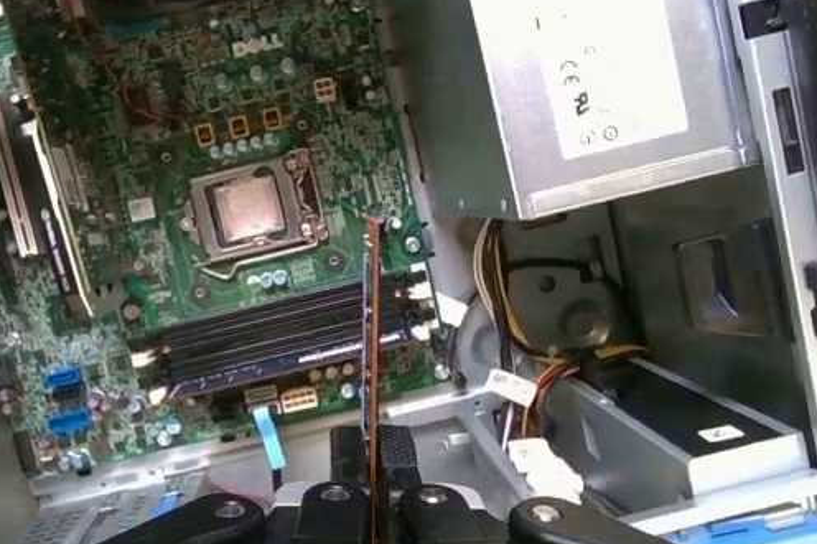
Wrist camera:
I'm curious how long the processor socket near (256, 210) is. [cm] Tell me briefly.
I'd put the processor socket near (256, 210) at 6.8 cm.
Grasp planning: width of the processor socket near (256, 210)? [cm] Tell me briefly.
Somewhere near 4.8 cm.
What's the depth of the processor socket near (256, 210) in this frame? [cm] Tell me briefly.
Roughly 34.7 cm from the viewpoint.
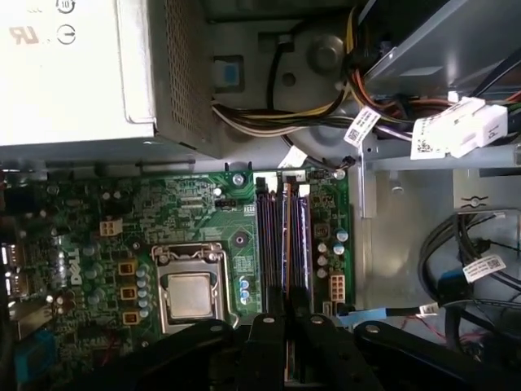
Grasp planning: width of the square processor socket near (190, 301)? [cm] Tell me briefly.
Somewhere near 3.1 cm.
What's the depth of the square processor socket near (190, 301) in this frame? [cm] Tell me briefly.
Roughly 23.1 cm from the viewpoint.
